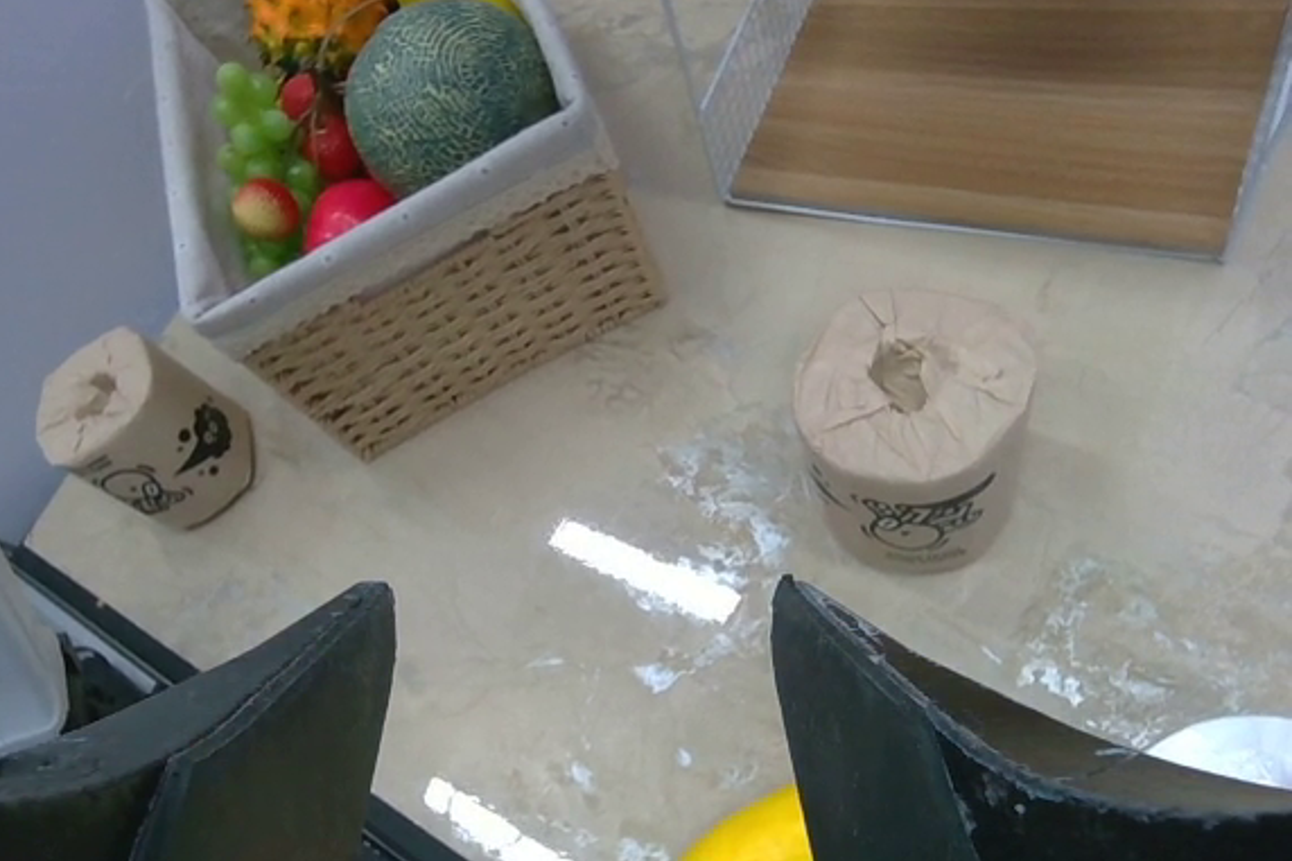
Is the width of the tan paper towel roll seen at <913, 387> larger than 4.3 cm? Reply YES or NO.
YES.

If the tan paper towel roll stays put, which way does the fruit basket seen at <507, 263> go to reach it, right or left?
Right.

